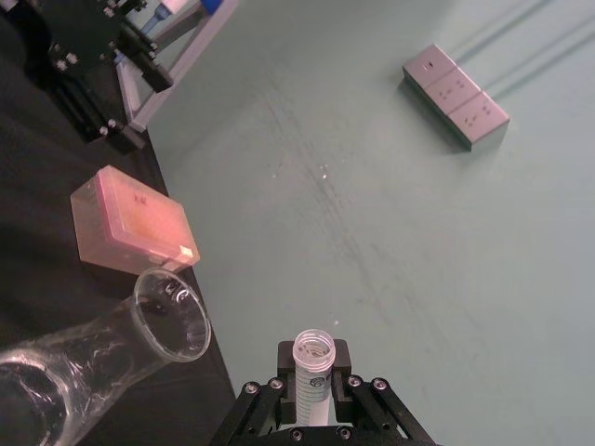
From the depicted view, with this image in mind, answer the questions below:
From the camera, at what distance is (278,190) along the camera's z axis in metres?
0.889

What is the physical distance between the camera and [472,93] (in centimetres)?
74.2

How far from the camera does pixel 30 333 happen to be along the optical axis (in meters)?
0.269

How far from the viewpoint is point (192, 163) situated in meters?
1.016

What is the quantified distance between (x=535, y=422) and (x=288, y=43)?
3.318 ft

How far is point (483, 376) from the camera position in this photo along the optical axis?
63.0 centimetres

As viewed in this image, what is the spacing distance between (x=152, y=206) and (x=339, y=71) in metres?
0.700

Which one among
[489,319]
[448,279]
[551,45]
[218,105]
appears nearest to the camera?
[489,319]

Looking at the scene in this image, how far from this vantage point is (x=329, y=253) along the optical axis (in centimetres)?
80.0

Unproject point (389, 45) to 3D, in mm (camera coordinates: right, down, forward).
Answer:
(228, -437, 893)

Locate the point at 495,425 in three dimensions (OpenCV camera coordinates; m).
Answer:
(0.333, 0.335, 0.603)

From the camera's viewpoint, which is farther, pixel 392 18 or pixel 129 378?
pixel 392 18

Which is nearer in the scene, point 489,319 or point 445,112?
point 489,319

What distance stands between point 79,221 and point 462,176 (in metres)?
0.680

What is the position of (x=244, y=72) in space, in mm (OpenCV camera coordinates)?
(-148, -430, 1039)

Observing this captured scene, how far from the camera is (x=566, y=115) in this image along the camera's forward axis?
701 mm

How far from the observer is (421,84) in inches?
31.18

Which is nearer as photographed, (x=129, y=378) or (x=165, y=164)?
(x=129, y=378)

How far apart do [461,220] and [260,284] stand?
0.450 m

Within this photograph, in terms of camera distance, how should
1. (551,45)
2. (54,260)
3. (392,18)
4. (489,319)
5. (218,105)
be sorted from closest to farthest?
(54,260) < (489,319) < (551,45) < (392,18) < (218,105)

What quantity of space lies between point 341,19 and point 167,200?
797 mm

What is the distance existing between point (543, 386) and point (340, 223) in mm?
460

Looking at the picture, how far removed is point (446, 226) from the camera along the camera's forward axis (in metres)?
0.726
